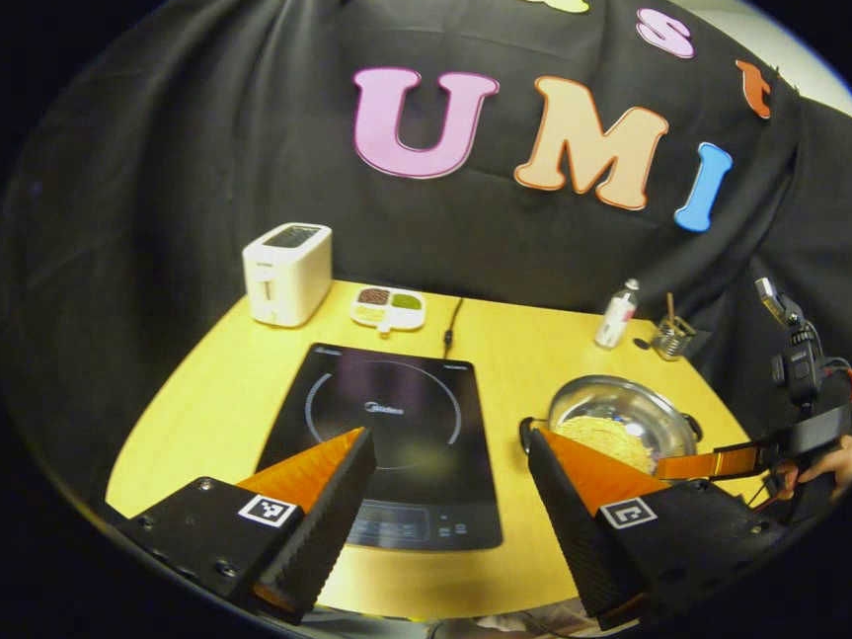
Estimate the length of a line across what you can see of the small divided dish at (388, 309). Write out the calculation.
Real span ≈ 16.2 cm
Opposite edges: (351, 308), (426, 313)
Apparent span = √((426 − 351)² + (313 − 308)²) = 75 px
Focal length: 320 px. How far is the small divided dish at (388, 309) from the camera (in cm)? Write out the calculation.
Depth = focal length × real span / apparent span = 320 × 16.2 / 75 = 69.1 cm
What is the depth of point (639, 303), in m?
0.796
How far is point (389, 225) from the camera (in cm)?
69.4
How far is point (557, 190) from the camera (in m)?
0.643
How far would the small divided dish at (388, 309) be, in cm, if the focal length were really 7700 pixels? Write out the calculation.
Depth = focal length × real span / apparent span = 7700 × 16.2 / 75 = 1663.2 cm
